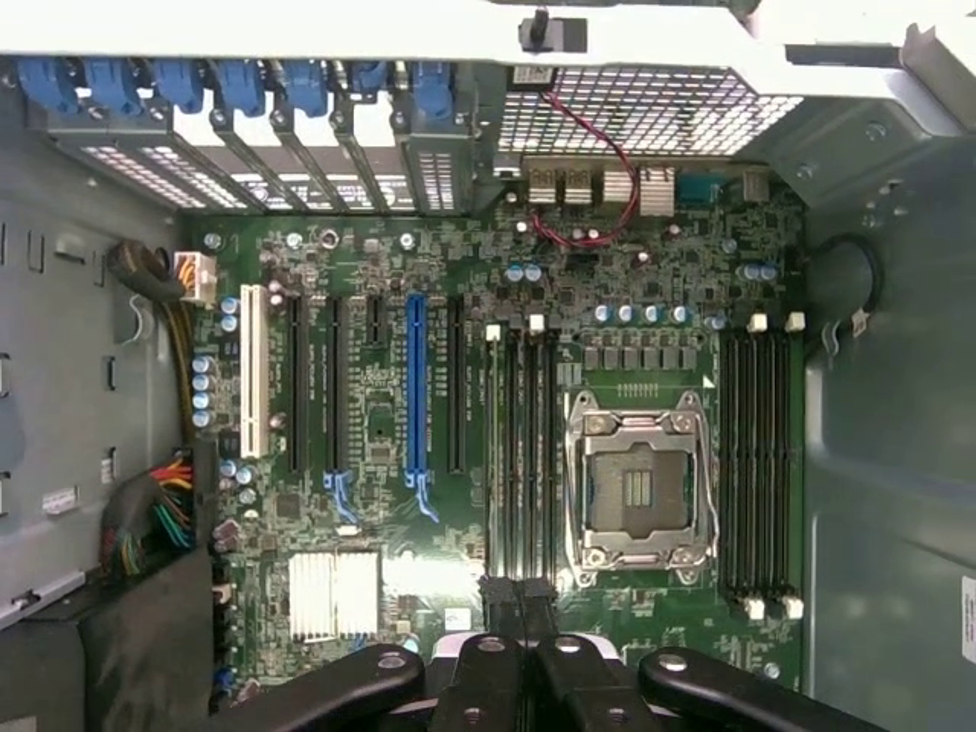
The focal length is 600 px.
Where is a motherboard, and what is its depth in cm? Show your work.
Location: (446, 403)
Opposite edges: (219, 447), (800, 436)
Span in pixels = √((800 - 219)² + (447 - 436)²) = 581 px
Real span ≈ 30.8 cm
Distance = focal length · real span / span in pixels = 600 · 30.8 / 581 = 31.8 cm
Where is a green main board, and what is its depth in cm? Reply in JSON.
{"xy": [645, 610], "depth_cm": 32.2}
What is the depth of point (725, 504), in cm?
32.1
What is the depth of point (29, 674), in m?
0.182
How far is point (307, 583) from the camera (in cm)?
30.6
